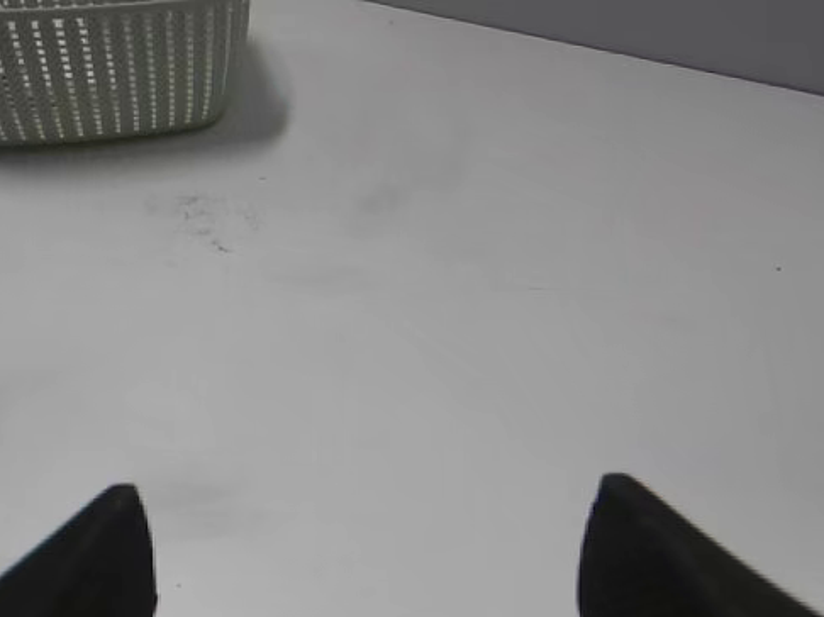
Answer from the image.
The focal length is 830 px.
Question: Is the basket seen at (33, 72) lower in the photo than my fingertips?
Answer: no

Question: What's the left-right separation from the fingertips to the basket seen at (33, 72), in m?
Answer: left by 0.171 m

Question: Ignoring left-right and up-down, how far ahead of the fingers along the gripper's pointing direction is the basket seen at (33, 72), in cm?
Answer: 37.1 cm

